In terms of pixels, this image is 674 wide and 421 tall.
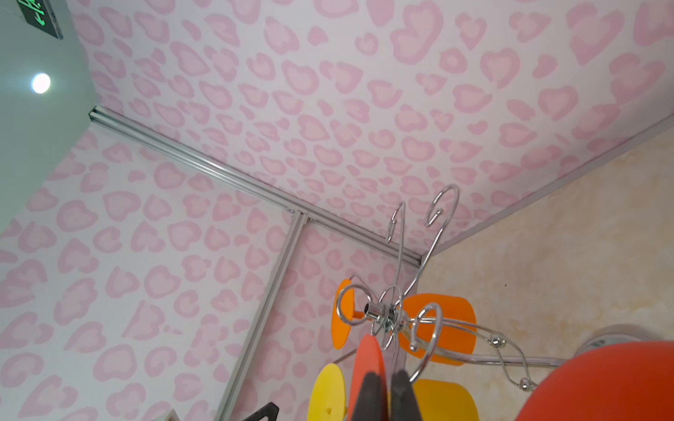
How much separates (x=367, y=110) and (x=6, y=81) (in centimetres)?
234.3

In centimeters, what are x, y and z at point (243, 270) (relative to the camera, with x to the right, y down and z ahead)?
(-23.4, 14.5, 89.3)

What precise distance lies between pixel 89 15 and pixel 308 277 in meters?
0.698

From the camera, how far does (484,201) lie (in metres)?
0.718

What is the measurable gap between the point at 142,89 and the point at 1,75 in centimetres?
181.7

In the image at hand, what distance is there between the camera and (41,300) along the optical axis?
76.0cm

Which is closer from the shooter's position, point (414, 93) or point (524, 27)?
point (524, 27)

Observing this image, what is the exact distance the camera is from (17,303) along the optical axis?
0.749 metres

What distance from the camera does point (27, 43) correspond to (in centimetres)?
203.9

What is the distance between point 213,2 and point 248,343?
0.663 metres

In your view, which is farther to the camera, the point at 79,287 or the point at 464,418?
the point at 79,287

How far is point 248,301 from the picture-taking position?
0.870 metres

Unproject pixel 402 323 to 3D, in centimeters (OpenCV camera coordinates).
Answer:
(6.1, 9.7, 29.2)

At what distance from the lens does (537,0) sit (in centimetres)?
38.1

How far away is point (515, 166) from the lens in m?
0.606

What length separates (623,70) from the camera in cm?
40.2

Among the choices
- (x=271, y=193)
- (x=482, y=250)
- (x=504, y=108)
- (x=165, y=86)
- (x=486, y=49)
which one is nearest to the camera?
(x=486, y=49)

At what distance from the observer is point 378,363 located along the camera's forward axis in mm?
94

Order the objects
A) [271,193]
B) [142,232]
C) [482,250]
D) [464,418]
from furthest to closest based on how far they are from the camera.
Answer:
[271,193] → [142,232] → [482,250] → [464,418]

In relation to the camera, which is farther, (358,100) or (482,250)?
(482,250)

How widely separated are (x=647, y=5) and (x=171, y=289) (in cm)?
98.6

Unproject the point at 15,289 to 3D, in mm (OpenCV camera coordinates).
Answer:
(-637, 148, 756)

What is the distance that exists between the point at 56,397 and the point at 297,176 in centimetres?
62.8
